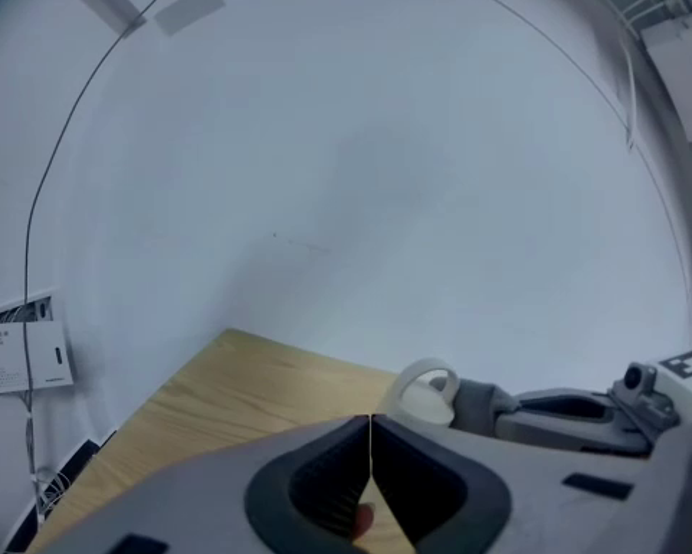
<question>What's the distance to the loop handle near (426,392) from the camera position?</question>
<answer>Depth: 14.7 cm.</answer>
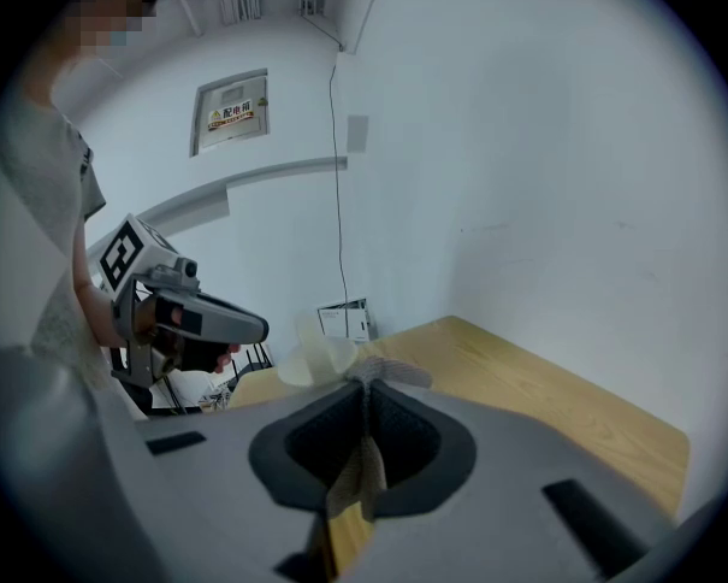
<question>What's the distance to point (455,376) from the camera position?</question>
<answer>Depth: 28.3 cm.</answer>
